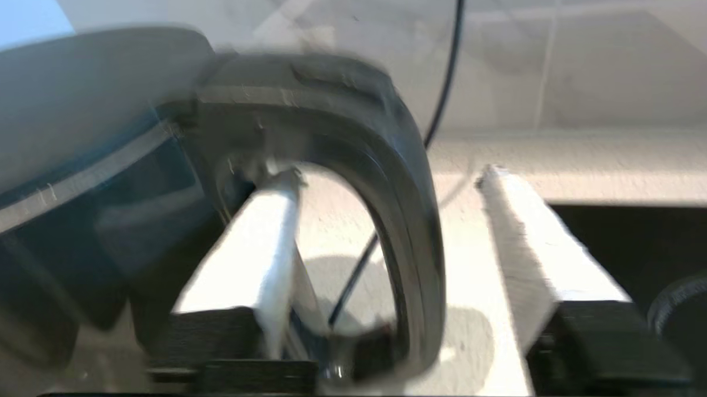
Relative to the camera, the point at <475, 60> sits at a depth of 377 mm.
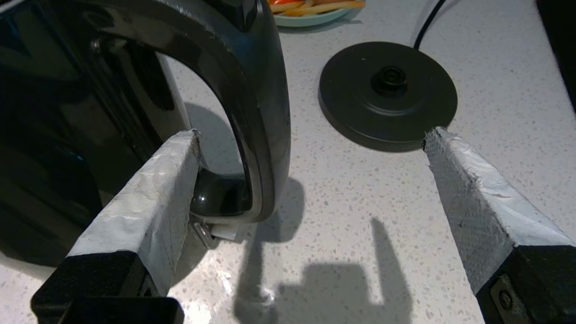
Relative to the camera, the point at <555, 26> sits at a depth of 420 mm.
